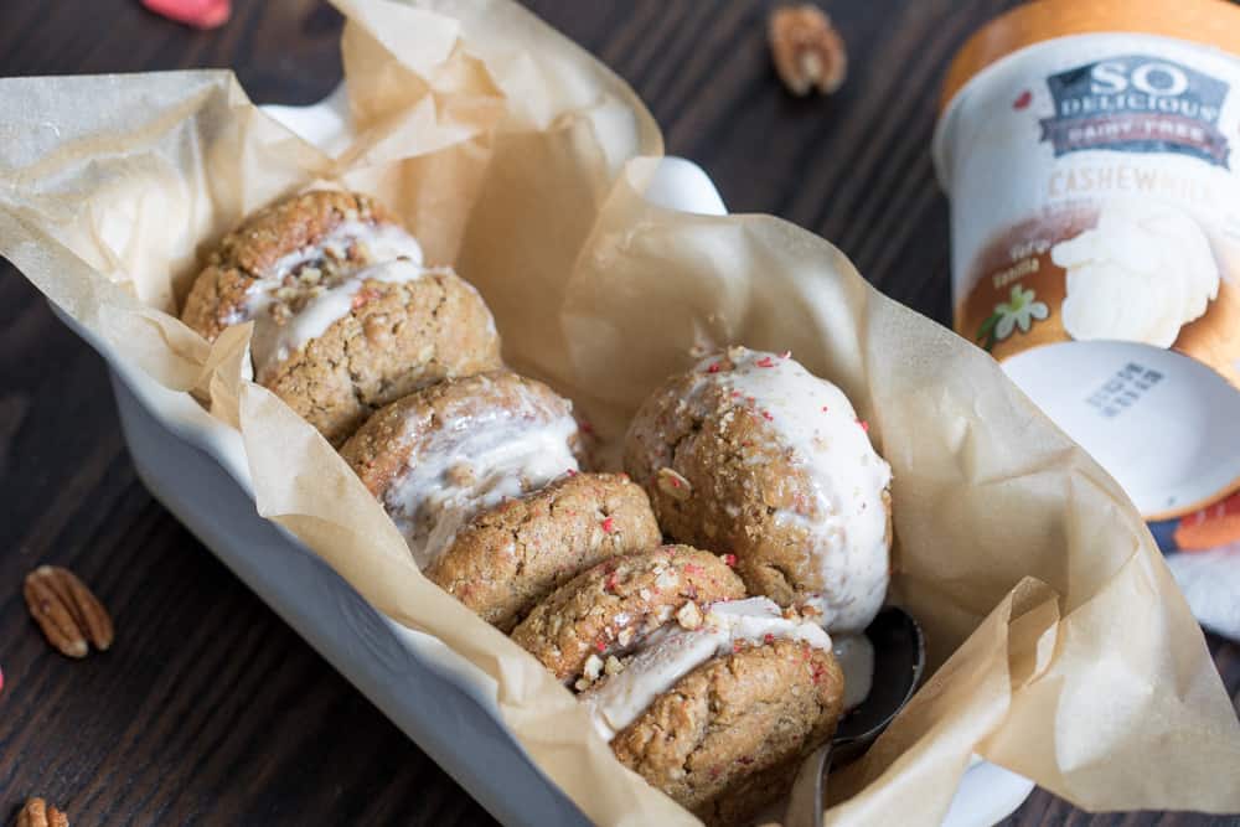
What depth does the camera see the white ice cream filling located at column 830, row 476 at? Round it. 53 cm
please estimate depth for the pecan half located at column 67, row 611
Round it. 58 cm
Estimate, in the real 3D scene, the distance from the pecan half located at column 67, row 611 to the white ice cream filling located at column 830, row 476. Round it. 19 cm
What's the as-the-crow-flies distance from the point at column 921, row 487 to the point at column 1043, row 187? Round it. 9 cm
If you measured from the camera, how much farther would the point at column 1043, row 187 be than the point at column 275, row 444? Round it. 8 cm
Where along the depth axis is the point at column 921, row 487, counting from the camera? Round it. 55 cm
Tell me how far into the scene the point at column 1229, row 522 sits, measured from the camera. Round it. 61 cm
